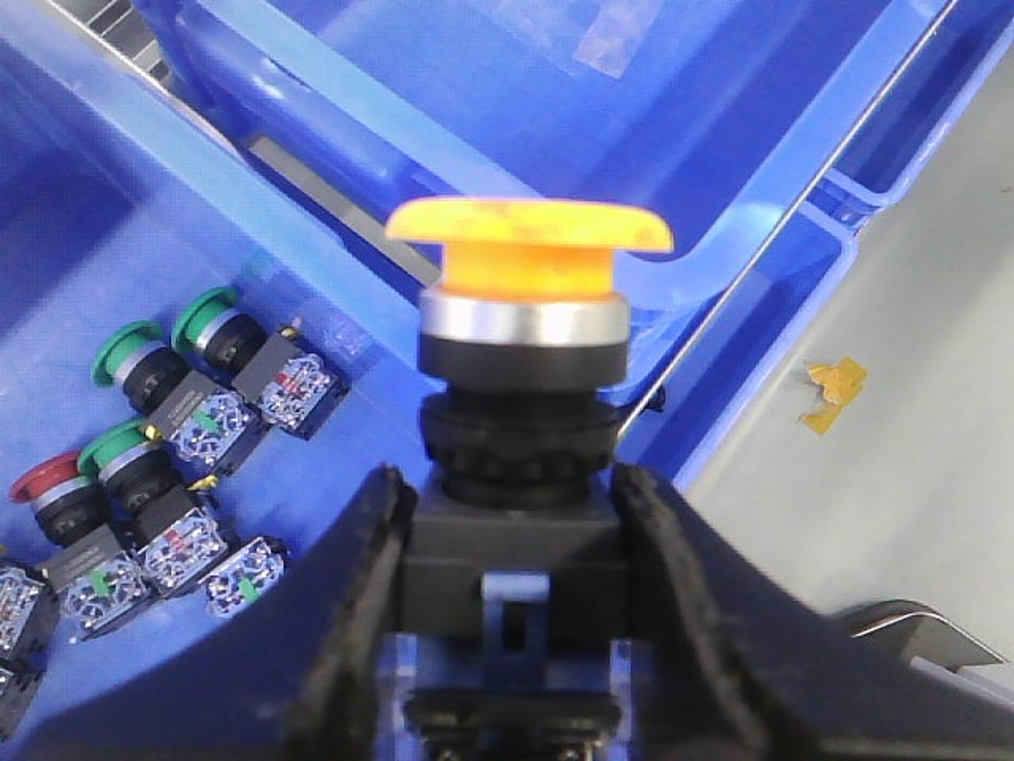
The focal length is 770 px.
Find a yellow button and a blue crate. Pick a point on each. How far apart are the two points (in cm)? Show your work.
Yellow button: at (526, 249), depth ≈ 10.1 cm
Blue crate: at (694, 111), depth ≈ 43.5 cm
Difference in the image plane ≈ 15.5 cm
Depth difference = 43.5 - 10.1 = 33.4 cm
Straight-line distance = √(difference in the image plane² + depth difference²) = √(15.5² + 33.4²) = 36.8 cm
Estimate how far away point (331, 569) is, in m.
0.088
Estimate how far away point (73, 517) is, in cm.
33.8
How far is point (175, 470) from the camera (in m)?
0.349
